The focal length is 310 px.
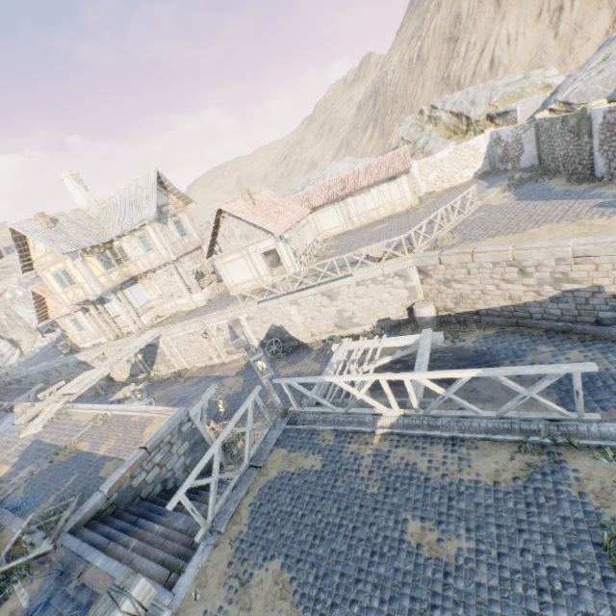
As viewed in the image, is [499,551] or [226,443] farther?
[226,443]

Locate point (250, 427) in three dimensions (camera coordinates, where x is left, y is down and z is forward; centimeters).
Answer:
(132, 275, 708)

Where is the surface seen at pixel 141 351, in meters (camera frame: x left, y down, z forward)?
(12.37, 3.26, 22.95)

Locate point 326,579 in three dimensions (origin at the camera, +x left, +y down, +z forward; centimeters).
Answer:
(-27, 391, 443)

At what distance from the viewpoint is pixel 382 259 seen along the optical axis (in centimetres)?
1529

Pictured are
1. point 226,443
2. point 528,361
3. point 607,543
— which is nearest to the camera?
point 607,543

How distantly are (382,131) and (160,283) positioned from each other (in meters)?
56.6

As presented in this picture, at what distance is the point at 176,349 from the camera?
21.7 m

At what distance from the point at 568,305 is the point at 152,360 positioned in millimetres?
24515

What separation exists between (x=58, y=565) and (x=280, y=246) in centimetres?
1689

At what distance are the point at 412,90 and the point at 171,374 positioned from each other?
206 ft

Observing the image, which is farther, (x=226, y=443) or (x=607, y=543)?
(x=226, y=443)

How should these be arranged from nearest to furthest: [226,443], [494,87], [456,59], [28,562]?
[28,562]
[226,443]
[494,87]
[456,59]

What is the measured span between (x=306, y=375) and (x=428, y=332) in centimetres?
781

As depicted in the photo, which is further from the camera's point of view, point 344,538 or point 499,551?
point 344,538

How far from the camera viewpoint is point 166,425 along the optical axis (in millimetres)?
10047

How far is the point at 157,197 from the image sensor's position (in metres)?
22.2

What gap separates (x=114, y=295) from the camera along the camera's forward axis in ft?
74.8

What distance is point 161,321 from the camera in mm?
24469

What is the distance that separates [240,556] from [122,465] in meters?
5.74

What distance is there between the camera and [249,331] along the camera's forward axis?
19.3 metres

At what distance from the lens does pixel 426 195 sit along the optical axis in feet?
88.7

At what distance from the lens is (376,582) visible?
4.17m
